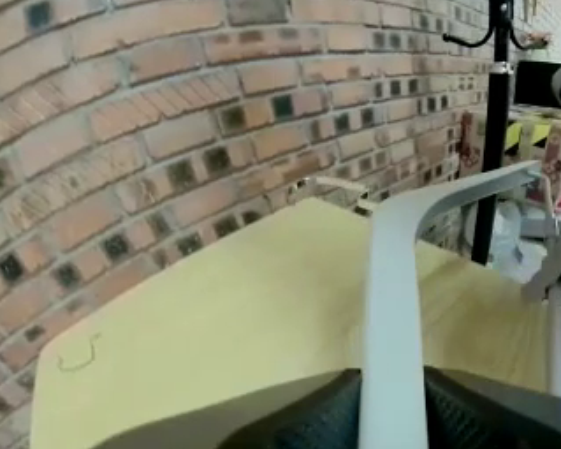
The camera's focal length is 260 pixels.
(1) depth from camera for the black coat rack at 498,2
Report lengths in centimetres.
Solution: 30.6 cm.
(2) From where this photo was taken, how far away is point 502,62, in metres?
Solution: 0.360 m.
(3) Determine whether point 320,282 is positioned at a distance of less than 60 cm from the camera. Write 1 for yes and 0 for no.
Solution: 1
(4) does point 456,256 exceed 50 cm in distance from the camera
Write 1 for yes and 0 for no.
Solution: 0
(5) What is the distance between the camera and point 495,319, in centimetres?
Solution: 20.0 cm.
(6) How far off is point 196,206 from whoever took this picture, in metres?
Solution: 0.502 m.
